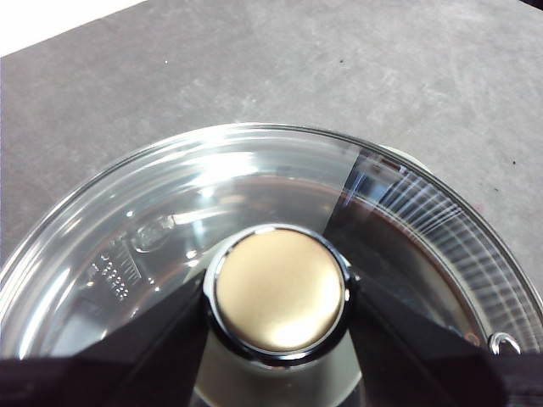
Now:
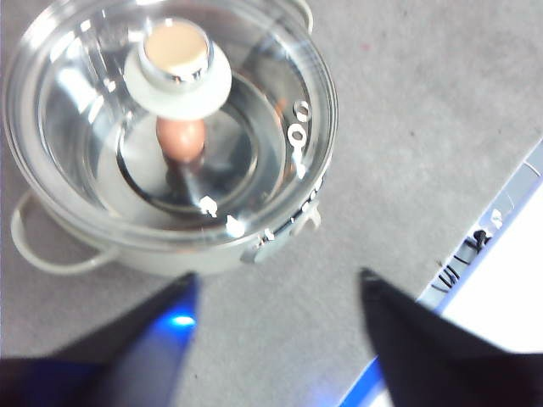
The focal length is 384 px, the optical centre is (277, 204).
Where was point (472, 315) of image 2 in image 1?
out of view
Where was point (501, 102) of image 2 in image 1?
out of view
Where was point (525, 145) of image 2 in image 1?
out of view
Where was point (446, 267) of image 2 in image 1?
out of view
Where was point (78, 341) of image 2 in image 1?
on the gripper
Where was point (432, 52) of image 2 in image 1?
out of view
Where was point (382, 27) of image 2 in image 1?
[490, 181]
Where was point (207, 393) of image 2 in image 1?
out of view
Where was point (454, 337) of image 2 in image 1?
on the gripper
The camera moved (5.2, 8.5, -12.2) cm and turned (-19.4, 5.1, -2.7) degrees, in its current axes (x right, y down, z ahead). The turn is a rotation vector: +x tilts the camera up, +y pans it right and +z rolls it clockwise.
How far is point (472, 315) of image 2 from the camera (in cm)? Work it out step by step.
Same point in image 1: out of view, so can't triangulate
Depth: about 42.7 cm
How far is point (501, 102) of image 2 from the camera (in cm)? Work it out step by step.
Same point in image 1: out of view, so can't triangulate
Depth: about 51.7 cm
